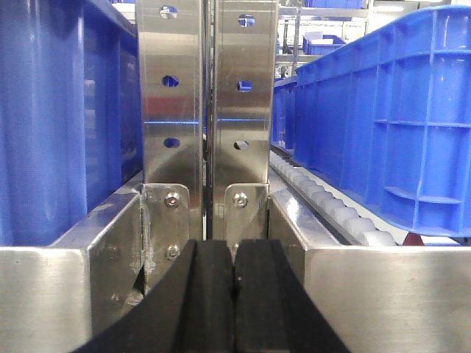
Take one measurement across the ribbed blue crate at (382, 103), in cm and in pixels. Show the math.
Actual size ≈ 15.2 cm
Edge pixels: (382, 27), (382, 217)
Size in the image = 217 − 27 = 190 px
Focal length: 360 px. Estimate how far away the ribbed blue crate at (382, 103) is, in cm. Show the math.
Distance from the camera = focal length × actual size ÷ size in the image = 360 × 15.2 ÷ 190 = 28.8 cm
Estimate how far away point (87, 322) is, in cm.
18.3
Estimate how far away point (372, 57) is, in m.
0.316
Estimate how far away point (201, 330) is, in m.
0.074
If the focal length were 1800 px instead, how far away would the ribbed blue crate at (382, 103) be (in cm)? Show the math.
Distance from the camera = focal length × actual size ÷ size in the image = 1800 × 15.2 ÷ 190 = 144.0 cm
